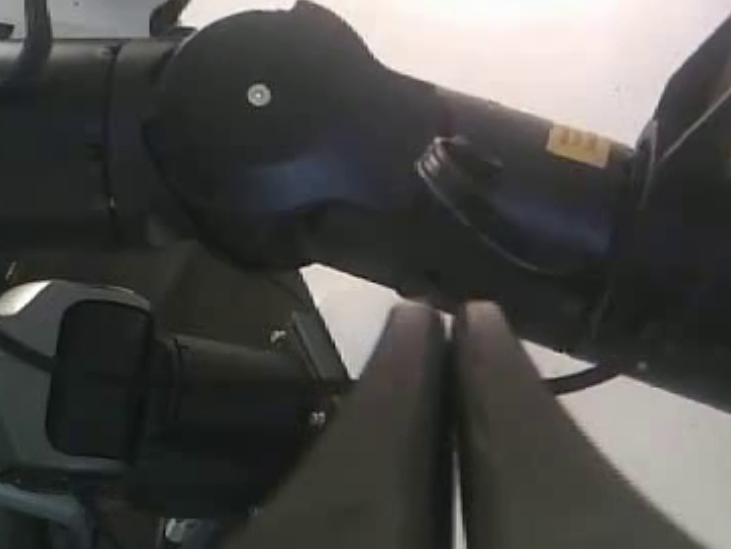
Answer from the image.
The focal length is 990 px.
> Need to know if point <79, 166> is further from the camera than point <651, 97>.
no
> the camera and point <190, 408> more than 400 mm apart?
yes
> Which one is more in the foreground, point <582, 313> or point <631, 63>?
point <582, 313>
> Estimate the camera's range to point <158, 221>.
277 mm
